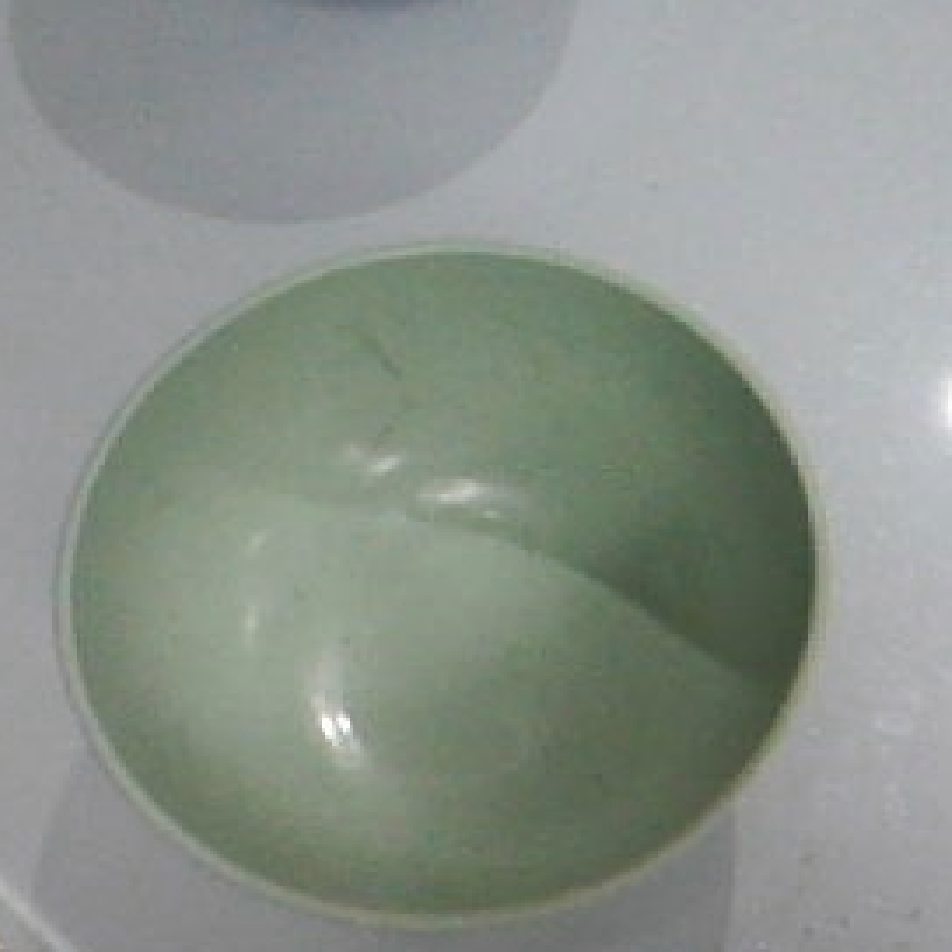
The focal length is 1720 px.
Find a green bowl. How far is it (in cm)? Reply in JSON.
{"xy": [442, 558], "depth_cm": 36.2}
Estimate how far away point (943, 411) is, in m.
0.386
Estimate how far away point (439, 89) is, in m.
0.417
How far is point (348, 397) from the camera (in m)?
0.337
